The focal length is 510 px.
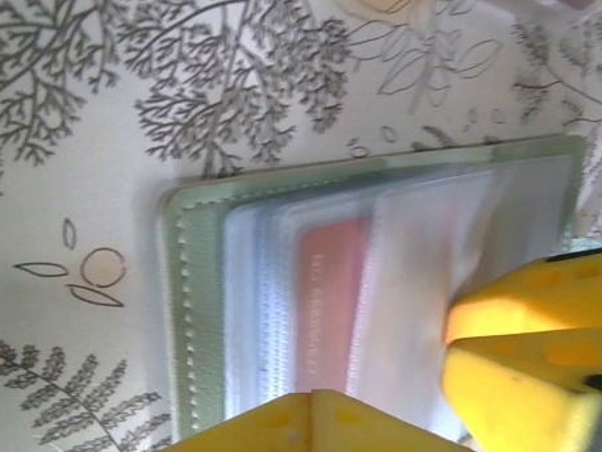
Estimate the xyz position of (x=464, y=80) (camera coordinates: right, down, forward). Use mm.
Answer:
(44, -39, 137)

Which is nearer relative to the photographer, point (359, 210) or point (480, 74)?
point (359, 210)

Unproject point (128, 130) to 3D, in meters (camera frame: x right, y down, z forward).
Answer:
(-0.028, -0.016, 0.084)

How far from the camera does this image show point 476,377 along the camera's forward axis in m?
0.12

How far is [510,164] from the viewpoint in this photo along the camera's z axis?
15.6cm

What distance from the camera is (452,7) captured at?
0.13 meters

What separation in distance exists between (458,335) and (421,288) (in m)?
0.02

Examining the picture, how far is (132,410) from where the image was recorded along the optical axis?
9.8 centimetres

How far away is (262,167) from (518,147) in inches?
3.66

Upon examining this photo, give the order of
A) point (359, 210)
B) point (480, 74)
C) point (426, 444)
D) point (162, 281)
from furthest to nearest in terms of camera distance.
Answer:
point (480, 74) → point (359, 210) → point (162, 281) → point (426, 444)

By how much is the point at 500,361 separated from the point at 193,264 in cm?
6.9

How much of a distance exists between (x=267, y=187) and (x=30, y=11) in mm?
49

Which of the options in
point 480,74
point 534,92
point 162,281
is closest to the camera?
point 162,281

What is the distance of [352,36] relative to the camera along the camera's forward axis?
0.11 m

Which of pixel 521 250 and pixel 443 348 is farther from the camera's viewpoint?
pixel 521 250

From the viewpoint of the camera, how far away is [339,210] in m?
0.11

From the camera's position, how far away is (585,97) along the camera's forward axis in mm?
185

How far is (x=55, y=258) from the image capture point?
0.269ft

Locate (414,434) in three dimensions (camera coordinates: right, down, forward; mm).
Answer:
(16, 30, 73)

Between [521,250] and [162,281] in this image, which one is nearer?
[162,281]

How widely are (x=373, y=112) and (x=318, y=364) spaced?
2.36 inches

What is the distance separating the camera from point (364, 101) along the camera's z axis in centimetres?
11.6
